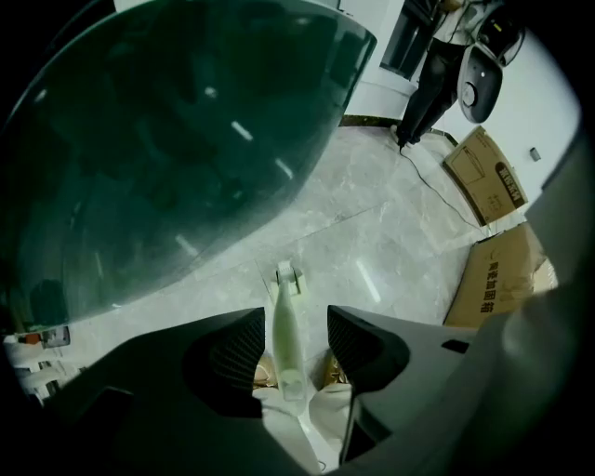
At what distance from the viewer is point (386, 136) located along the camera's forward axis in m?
0.832

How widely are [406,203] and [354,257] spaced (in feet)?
1.547

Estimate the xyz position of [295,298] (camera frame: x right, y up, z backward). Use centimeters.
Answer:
(-0.7, -20.3, -45.4)

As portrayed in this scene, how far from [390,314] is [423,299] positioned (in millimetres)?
219

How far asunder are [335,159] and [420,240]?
1.995ft

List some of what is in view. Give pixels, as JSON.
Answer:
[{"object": "handle", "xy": [284, 335]}]

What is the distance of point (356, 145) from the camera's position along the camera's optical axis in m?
0.730

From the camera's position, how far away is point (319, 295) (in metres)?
0.466

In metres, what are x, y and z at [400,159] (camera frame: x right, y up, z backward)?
(0.701, 0.543, -0.758)

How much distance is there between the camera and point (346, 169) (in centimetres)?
65.0

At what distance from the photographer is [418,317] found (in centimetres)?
46.9

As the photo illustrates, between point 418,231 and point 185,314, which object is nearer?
point 185,314

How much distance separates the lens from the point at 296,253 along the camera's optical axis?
0.501m

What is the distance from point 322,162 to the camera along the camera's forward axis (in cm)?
64.6

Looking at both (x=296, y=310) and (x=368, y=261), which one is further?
(x=368, y=261)

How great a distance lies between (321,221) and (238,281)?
0.378 metres

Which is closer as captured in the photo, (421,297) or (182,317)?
(182,317)

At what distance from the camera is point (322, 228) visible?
54.0cm
